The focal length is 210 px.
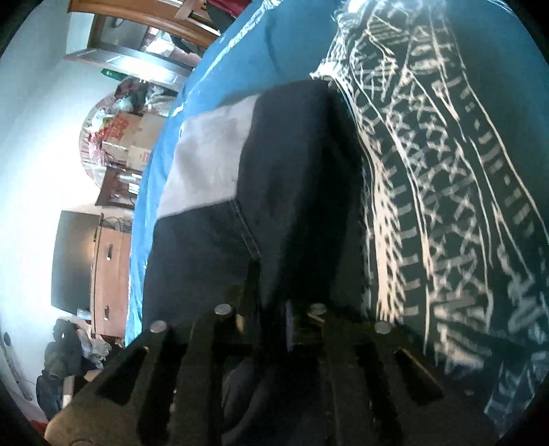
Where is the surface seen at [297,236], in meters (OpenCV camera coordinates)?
(0.013, 0.008, 0.108)

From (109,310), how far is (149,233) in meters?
1.139

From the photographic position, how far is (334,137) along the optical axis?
123mm

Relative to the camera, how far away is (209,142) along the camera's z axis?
164 mm

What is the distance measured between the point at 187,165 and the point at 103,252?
5.212 feet

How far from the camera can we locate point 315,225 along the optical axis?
118mm

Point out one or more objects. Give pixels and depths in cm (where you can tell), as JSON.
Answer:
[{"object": "garment", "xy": [281, 154], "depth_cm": 12.0}, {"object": "cabinet", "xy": [113, 274], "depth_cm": 119.5}, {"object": "black-and-white patterned cloth", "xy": [446, 172]}, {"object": "grey panel", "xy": [206, 161], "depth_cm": 15.7}, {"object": "blue sheet", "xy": [275, 41], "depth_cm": 26.9}]

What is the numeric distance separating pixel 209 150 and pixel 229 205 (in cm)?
5.8

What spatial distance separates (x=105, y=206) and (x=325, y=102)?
2.131 meters

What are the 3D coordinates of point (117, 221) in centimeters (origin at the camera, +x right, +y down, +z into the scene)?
(-141.6, 0.3, 156.2)

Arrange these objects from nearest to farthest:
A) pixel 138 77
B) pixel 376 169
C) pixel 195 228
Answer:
pixel 376 169, pixel 195 228, pixel 138 77

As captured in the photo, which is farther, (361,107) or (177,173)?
(177,173)

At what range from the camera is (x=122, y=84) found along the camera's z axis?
1.604 meters

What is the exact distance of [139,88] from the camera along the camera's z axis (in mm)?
1704

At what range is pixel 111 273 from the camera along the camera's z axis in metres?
1.189

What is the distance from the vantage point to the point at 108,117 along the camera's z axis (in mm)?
1419

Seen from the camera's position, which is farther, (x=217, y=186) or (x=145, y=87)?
(x=145, y=87)

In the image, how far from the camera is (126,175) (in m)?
1.671
